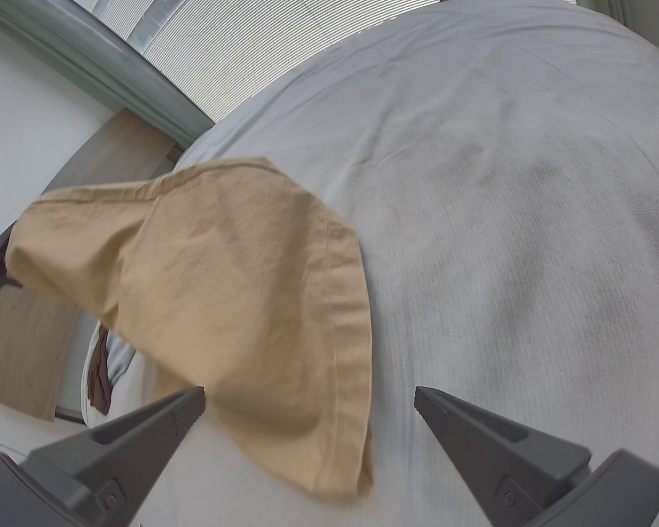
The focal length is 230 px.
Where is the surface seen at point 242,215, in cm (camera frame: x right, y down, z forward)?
(-5.5, -3.1, 13.7)

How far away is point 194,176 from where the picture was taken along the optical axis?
153 millimetres

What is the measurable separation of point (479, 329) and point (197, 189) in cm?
20.3

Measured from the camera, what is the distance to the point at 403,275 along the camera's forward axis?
0.143 m

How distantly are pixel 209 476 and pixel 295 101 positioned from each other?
631 millimetres

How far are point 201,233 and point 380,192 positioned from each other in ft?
0.462

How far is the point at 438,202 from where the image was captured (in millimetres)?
152

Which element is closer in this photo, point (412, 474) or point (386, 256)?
point (412, 474)

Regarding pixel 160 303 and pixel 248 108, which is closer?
pixel 160 303

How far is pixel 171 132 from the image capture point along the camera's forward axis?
1.013 metres

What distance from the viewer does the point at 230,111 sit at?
3.472ft

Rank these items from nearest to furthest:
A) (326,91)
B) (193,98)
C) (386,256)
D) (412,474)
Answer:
1. (412,474)
2. (386,256)
3. (326,91)
4. (193,98)

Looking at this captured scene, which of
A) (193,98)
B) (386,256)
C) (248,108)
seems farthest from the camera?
(193,98)

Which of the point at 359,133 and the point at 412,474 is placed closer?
the point at 412,474

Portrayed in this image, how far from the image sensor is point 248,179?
0.147 metres

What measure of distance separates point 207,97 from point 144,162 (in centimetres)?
48.9

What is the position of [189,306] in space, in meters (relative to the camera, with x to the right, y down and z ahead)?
(-0.081, 0.024, 0.114)

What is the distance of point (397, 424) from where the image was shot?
10.2 cm

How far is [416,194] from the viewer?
0.541ft

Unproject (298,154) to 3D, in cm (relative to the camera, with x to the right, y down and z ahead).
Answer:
(-4.1, -15.2, 29.6)

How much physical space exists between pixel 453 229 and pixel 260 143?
1.341ft

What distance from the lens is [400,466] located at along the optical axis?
8.9 cm

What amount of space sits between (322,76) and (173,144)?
1123 millimetres
